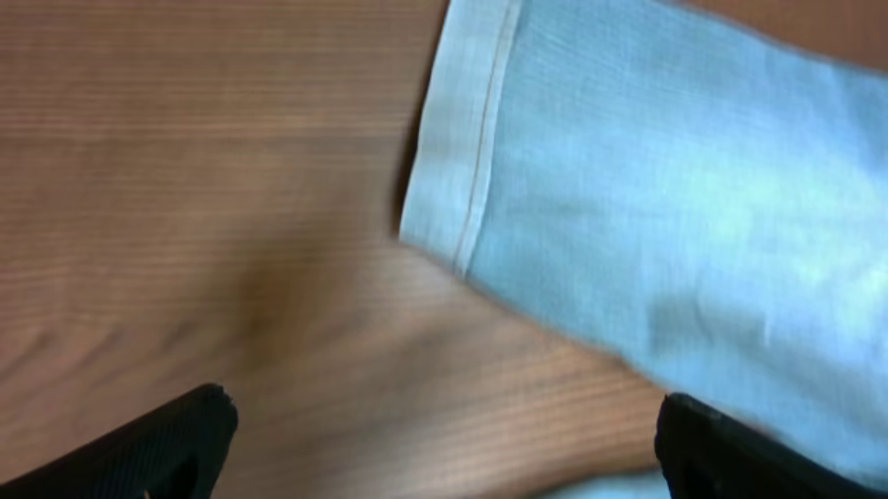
Measured at the fingertips, my distance to the cuffed hem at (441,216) is 15 cm.
